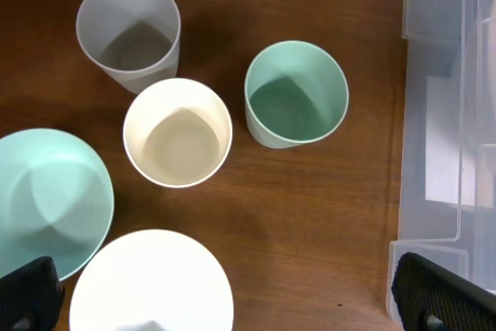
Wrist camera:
Would taping a card over the right half of the image leave the pale teal bowl @ (35, 202) mostly uncovered?
1. no 2. yes
-> 2. yes
Suppose a detector swapped the horizontal pixel positions of the cream plastic cup @ (176, 131) and the mint green cup @ (296, 92), with x growing rightward. Would the x-value it gives the cream plastic cup @ (176, 131) be too large or too small?
1. too small 2. too large
-> 2. too large
If a cloth were dragged sideways across the view toward the right, which would be the final one it met, the mint green cup @ (296, 92) or the cream plastic cup @ (176, 131)?
1. the mint green cup 2. the cream plastic cup
-> 1. the mint green cup
Trimming the image from the top edge downward, which of the cream plastic cup @ (176, 131) or the translucent grey cup @ (128, 34) stays visible longer?
1. the cream plastic cup 2. the translucent grey cup
-> 1. the cream plastic cup
If each half of the frame held a separate inventory, which half's inventory, left or right, would be missing the pale teal bowl @ (35, 202)?
1. left 2. right
-> 2. right
